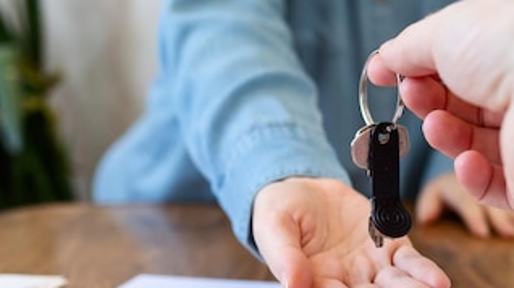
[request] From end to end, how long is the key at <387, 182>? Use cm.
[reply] Maybe 6.0 cm.
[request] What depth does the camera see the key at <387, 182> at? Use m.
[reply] Depth: 0.605 m.
